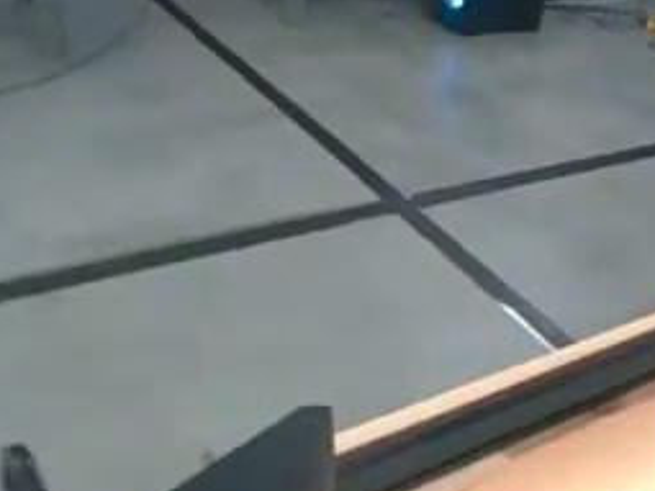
If I'm looking through this camera, how far away is the spot at pixel x=88, y=165 (m)? Digits only.
2.35
What's the depth to the spot at pixel x=150, y=263 (m)? Digits only.
1.99
what depth is the spot at pixel x=345, y=178 at
Measure in m. Digits only.
2.42
From this vantage point, how far off is the spot at pixel x=78, y=114 (m)? Digits only.
2.60
Find out if the spot at pixel x=327, y=322 is farther than 4 meters from the camera
no
